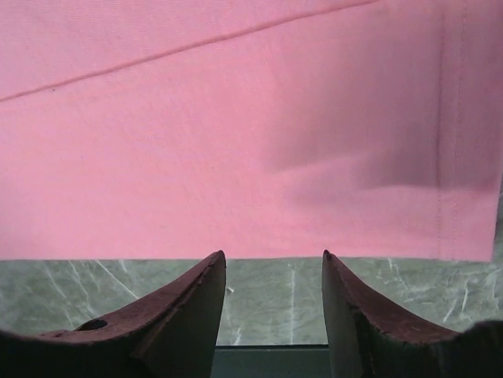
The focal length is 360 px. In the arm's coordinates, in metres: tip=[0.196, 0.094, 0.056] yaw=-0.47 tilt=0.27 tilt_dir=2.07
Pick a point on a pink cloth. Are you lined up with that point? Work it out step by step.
Pink cloth: at (160, 127)
Going straight down, the gripper lands at: (296, 192)
Error right in the image ≈ -0.069 m
Error up in the image ≈ 0.030 m
Image right, in the arm's axes = (cos(yaw), sin(yaw)) = (cos(-0.47), sin(-0.47)) = (0.892, -0.453)
Image up, in the arm's axes = (-sin(yaw), cos(yaw)) = (0.453, 0.892)
Move = error right × image right + error up × image up = -0.069 × (0.892, -0.453) + 0.030 × (0.453, 0.892) = (-0.048, 0.058) m
New position = tip + move = (0.196, 0.094) + (-0.048, 0.058) = (0.148, 0.152) m
Distance to move = √((-0.048)² + 0.058²) = 0.075 m
Lined up (within 0.02 m)? 0.075 ≥ 0.02, so no
